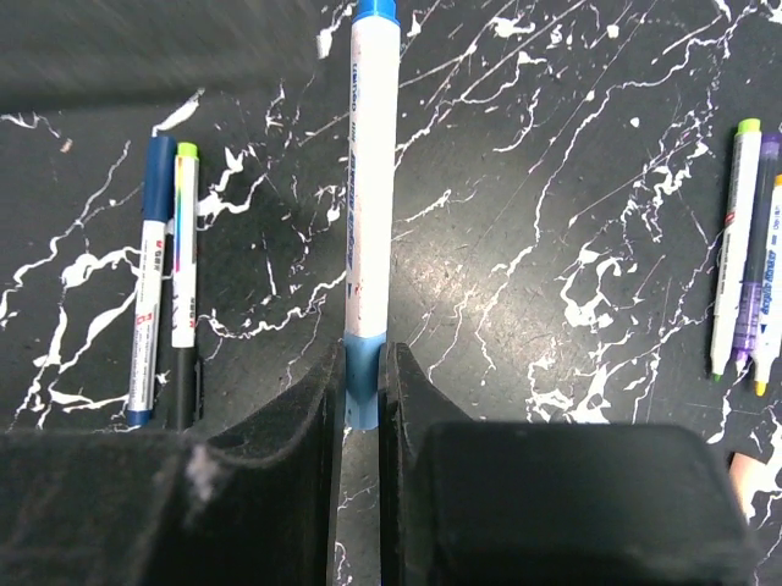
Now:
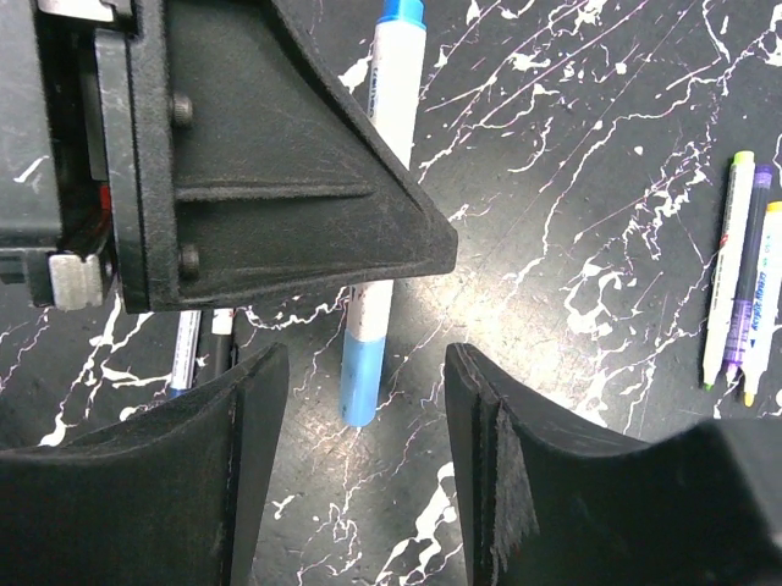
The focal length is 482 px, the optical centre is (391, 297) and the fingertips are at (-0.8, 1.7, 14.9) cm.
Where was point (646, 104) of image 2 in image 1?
[642, 70]
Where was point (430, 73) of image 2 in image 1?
[403, 44]
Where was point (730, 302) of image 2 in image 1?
[738, 285]
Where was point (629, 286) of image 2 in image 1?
[630, 272]
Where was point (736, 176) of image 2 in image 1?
[741, 147]
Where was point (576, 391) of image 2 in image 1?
[576, 389]
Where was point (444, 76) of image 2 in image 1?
[418, 46]
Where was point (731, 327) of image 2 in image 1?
[740, 312]
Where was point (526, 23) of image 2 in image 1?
out of view
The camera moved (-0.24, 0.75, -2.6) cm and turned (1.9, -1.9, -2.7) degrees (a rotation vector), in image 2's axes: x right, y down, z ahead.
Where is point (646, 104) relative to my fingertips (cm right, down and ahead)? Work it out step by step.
Same point in image 1: (642, 70)
Lens distortion: small
With the camera's turn undone = (642, 70) rotated by (-1.9, 1.9, 2.7) degrees = (669, 98)
Parallax in x = 669 - 646 = 23 px
Pixels from centre = 669 - 391 = 278 px
Depth = (focal length × move right - pixels from centre × move ahead) / parallax = (482 × (-0.24) - 278 × (-2.6)) / 23 = (-115.68 - (-722.8)) / 23 = 607.12 / 23 = 26.4 cm
Right of the camera ≈ 14.1 cm
Down from the camera ≈ -10.7 cm
Offset = (right, down, depth) - fingertips = (14.1, -10.7, 26.4) - (-0.8, 1.7, 14.9) = (14.9, -12.4, 11.5) cm
Between the fingers? no
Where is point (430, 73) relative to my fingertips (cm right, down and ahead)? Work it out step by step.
Same point in image 1: (403, 44)
Lens distortion: small
With the camera's turn undone = (403, 44) rotated by (-1.9, 1.9, 2.7) degrees = (430, 65)
Parallax in y = 65 - 73 = -8 px, too small to triangulate
Depth by eye ≈ 27.4 cm
Right of the camera = (x - centre x) × depth / focal length = (430 - 391) × 27.4 / 482 = 2.2 cm
Down from the camera = (y - centre y) × depth / focal length = (73 - 297) × 27.4 / 482 = -12.7 cm
Offset = (right, down, depth) - fingertips = (2.2, -12.7, 27.4) - (-0.8, 1.7, 14.9) = (3.0, -14.4, 12.5) cm
Between the fingers? no
